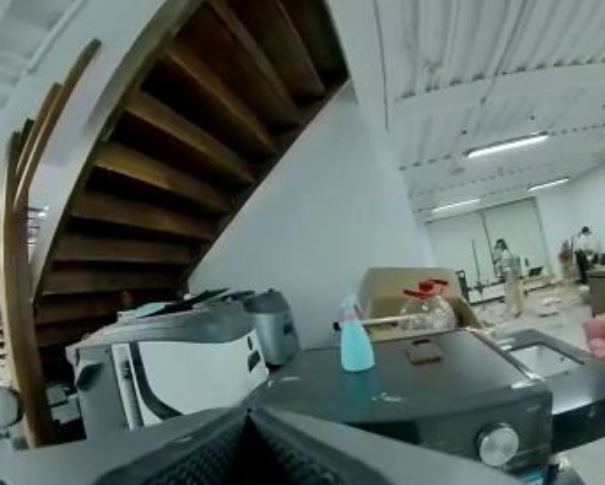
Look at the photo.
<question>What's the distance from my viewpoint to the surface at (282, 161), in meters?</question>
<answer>approx. 2.06 m</answer>
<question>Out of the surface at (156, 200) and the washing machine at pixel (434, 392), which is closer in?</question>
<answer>the washing machine at pixel (434, 392)</answer>
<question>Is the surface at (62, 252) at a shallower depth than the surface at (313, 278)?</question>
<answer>yes</answer>
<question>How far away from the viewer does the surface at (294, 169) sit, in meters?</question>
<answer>approx. 2.04 m</answer>
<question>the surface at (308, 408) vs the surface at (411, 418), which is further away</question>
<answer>the surface at (308, 408)</answer>
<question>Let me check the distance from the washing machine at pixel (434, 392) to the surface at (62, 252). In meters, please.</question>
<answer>approx. 1.62 m</answer>
